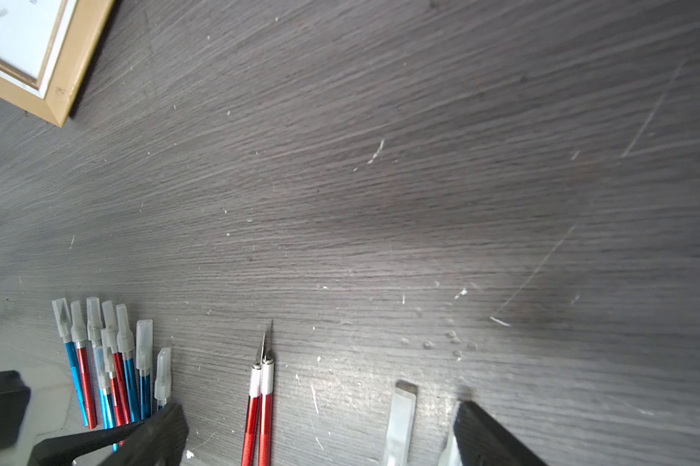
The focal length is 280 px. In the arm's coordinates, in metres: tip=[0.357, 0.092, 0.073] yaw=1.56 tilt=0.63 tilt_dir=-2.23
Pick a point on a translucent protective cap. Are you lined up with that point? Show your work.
Translucent protective cap: pixel (164, 356)
Spot straight below the gripper: (388, 348)
Error right in the picture: about -0.197 m
Error up in the picture: about -0.047 m
Picture right, in the arm's axes = (cos(yaw), sin(yaw)) = (cos(1.56), sin(1.56)) = (0.011, 1.000)
Picture up, in the arm's axes = (-sin(yaw), cos(yaw)) = (-1.000, 0.011)
Move = error right * picture right + error up * picture up = -0.197 * (0.011, 1.000) + (-0.047) * (-1.000, 0.011) = (0.045, -0.198) m
Target = tip + move = (0.357, 0.092) + (0.045, -0.198) = (0.402, -0.106) m
Distance to move = sqrt(0.045^2 + (-0.198)^2) = 0.203 m
Lined up (within 0.02 m)? 0.203 >= 0.02, so no
